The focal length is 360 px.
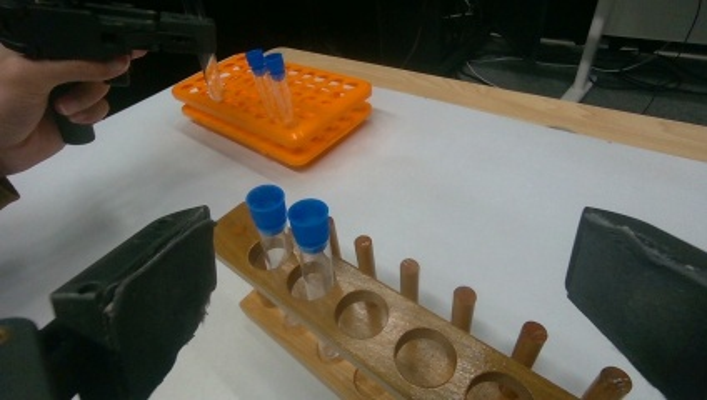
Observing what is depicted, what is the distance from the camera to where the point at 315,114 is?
0.367 m

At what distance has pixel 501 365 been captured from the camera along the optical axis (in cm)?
12.9

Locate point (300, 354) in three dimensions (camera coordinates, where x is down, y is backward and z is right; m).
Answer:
(0.093, -0.217, -0.031)

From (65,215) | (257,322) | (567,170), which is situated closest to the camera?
(257,322)

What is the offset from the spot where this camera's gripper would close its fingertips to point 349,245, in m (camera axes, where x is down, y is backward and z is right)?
(0.031, -0.180, -0.012)

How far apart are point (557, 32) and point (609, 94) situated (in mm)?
591

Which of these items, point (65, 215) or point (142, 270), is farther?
point (65, 215)

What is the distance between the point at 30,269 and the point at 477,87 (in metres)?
0.535

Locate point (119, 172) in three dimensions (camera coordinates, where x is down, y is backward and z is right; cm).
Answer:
(-3.2, -42.1, -27.3)

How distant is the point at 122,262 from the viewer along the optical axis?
0.061m

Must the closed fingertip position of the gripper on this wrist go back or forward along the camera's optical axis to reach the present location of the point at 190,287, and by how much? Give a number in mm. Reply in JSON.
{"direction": "back", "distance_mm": 38}

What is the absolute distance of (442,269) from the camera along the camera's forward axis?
26.5cm

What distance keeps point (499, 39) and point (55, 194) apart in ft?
7.205

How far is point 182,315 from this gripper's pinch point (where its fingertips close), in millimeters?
61

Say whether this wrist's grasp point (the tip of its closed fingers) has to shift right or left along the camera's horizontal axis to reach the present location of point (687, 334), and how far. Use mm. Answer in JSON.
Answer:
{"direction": "right", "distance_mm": 47}

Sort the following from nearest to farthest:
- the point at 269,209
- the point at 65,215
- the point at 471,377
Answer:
the point at 471,377 < the point at 269,209 < the point at 65,215

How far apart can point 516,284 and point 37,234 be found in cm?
44.0

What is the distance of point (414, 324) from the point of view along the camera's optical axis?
0.477ft

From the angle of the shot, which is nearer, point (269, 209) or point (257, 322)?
point (269, 209)

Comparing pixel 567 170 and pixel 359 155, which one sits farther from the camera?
pixel 359 155

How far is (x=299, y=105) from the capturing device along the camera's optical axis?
0.382m

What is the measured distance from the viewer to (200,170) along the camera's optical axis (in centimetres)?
39.9

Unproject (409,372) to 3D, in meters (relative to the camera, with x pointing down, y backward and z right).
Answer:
(0.065, -0.136, 0.021)

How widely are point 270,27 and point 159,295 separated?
5.412 ft

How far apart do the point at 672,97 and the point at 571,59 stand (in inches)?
19.58

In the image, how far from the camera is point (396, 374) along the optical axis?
5.18 inches

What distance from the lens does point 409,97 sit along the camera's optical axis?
0.457 metres
